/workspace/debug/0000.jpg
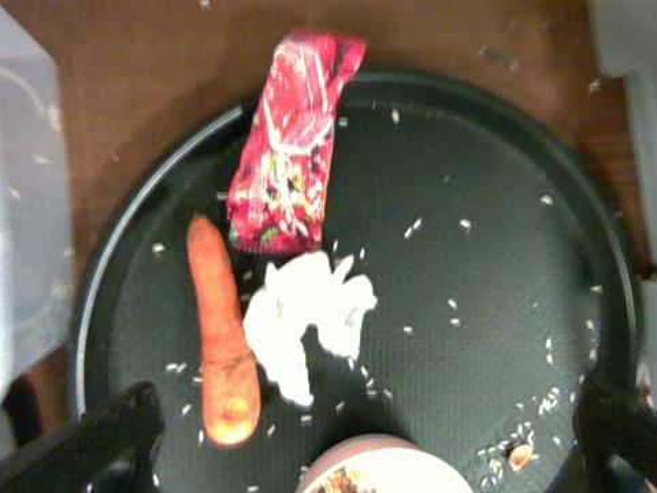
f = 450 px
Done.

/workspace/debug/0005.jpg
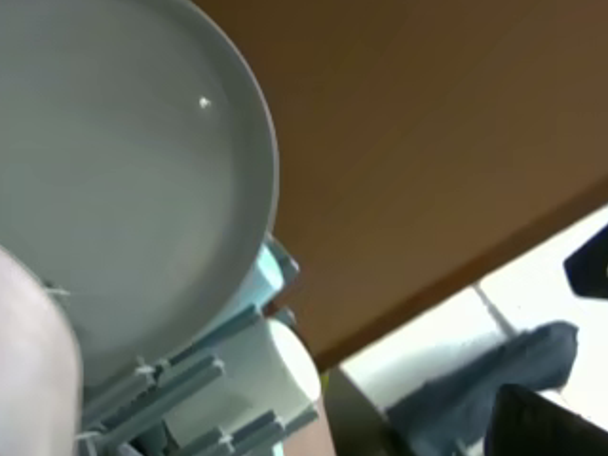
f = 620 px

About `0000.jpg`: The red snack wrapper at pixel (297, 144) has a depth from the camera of 26.3 centimeters.
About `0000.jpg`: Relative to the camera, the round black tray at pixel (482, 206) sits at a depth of 29.4 centimeters.
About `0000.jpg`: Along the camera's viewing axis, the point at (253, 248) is 27.2 centimeters out.
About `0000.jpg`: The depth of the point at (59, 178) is 25.2 centimeters.
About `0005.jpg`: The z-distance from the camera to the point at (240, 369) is 35.8 centimeters.
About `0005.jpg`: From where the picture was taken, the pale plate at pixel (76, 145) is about 26.1 centimeters away.
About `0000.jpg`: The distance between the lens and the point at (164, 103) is 27.5 centimeters.
